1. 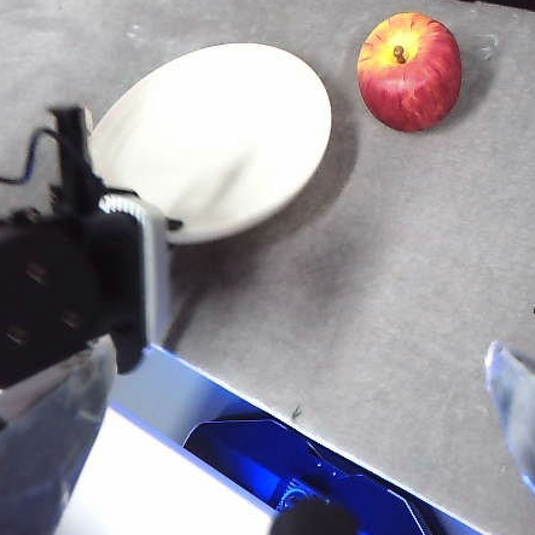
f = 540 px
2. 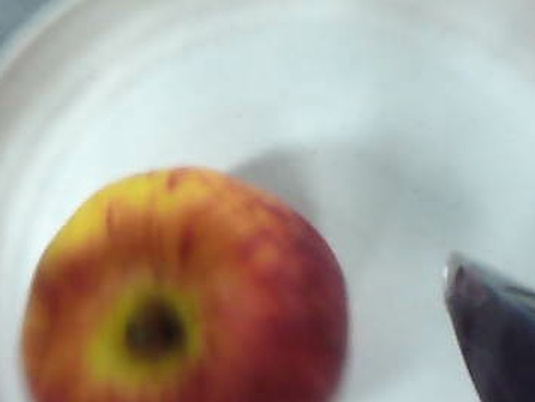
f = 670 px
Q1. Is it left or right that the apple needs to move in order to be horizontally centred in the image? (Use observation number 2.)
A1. Right

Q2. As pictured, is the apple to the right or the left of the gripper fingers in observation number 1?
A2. Right

